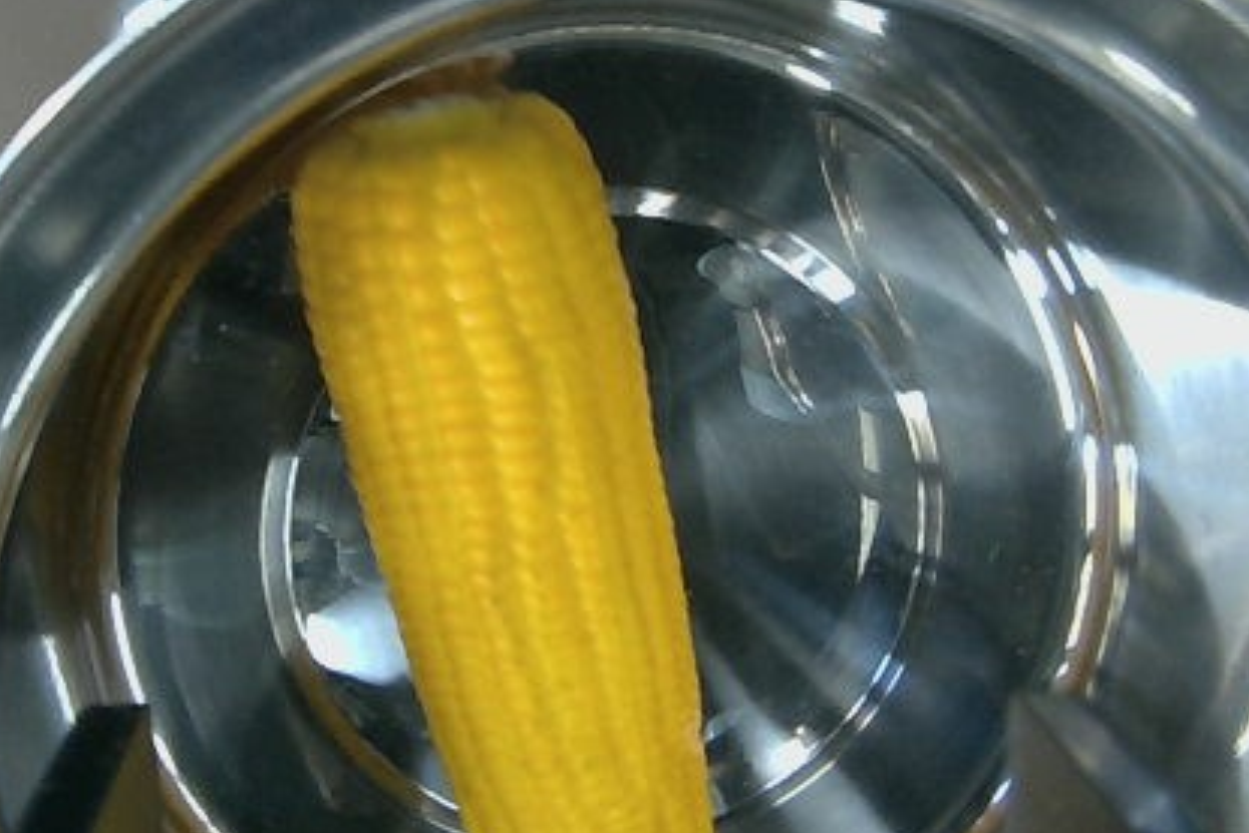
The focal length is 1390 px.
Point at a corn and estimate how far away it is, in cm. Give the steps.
Position in the image: (471, 314)
Edges: (383, 567), (663, 493)
Apparent span = √((663 − 383)² + (567 − 493)²) = 290 px
Real span ≈ 4.7 cm
Depth = focal length × real span / apparent span = 1390 × 4.7 / 290 = 22.5 cm
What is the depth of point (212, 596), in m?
0.27
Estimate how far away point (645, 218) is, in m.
0.28
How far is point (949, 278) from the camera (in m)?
0.27
